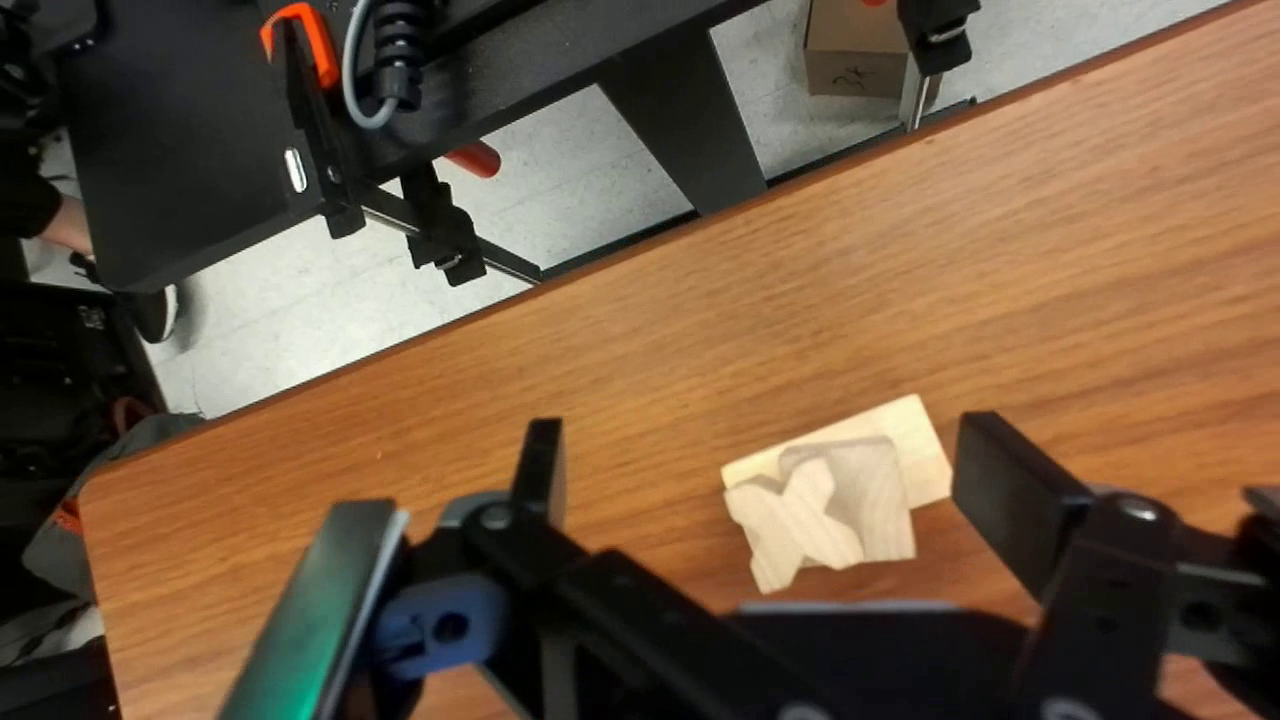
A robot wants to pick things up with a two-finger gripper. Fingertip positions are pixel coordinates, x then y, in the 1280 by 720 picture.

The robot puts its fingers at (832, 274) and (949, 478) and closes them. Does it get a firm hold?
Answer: No

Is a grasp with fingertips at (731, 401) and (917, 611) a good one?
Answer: Yes

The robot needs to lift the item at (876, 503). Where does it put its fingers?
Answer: [[800, 397], [879, 593]]

